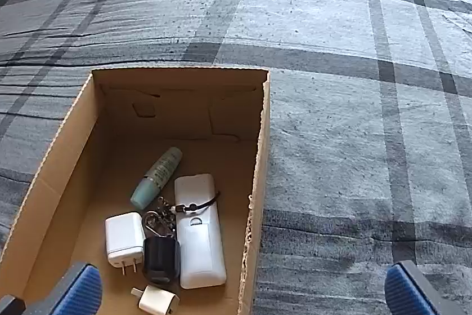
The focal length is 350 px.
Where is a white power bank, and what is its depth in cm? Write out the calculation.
Pixel: (199, 233)
Endpoints: (177, 233), (220, 228)
Size in the image = √((220 − 177)² + (233 − 228)²) = 43 px
Physical size ≈ 4.6 cm
Depth = focal length × physical size / size in the image = 350 × 4.6 / 43 = 37.4 cm
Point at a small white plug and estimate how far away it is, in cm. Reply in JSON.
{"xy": [157, 303], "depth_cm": 30.4}
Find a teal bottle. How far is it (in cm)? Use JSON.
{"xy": [156, 178], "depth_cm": 39.4}
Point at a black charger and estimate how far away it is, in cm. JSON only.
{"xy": [162, 260], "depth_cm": 31.9}
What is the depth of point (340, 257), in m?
0.354
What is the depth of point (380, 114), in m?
0.474
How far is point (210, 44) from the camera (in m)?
0.577
